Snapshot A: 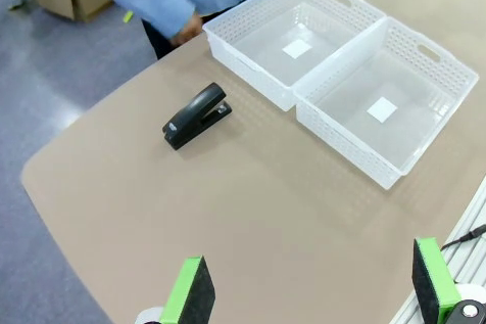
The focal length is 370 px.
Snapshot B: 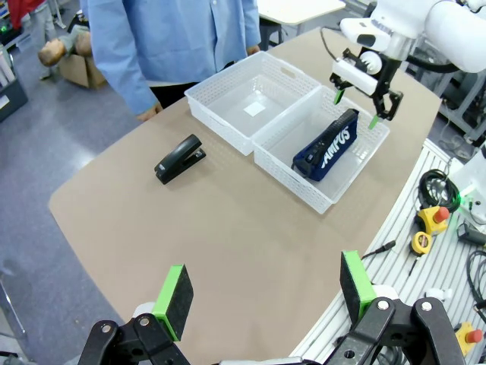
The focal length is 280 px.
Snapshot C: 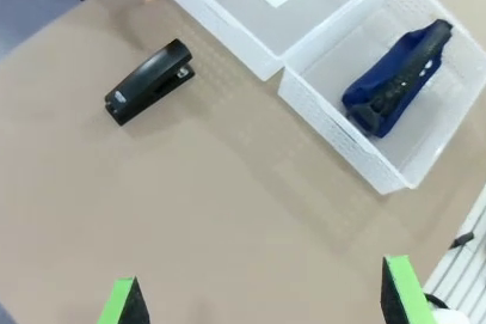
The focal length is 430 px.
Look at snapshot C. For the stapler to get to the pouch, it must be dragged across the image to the right.
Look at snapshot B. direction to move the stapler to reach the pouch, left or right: right
